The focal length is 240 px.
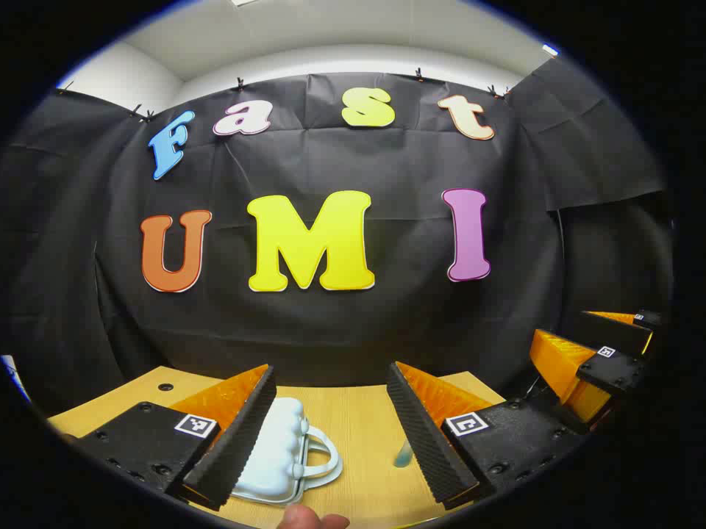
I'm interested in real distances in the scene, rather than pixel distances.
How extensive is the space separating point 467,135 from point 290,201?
2.229 ft

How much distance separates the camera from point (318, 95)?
628 millimetres

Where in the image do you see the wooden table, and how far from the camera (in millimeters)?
(360,419), 441 millimeters

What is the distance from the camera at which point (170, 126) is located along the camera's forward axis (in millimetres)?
591

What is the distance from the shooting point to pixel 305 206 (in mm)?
607

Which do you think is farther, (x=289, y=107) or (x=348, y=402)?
(x=289, y=107)

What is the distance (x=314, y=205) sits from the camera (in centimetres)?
60.8

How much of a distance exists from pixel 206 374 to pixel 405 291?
0.706 m

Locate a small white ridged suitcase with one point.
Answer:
(279, 448)

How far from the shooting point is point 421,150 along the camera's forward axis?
64.0 cm

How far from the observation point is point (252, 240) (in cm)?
60.0

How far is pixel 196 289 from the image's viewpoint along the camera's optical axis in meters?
0.583

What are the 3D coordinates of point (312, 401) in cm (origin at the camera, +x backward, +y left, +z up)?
(-52.0, 10.1, -41.9)

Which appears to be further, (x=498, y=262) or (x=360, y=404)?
(x=498, y=262)

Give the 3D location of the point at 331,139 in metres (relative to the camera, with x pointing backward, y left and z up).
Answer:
(-0.627, 0.060, 0.439)

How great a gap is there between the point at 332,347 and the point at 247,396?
53.1 cm

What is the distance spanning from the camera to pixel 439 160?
0.639 metres

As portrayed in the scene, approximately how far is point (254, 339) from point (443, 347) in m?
0.545
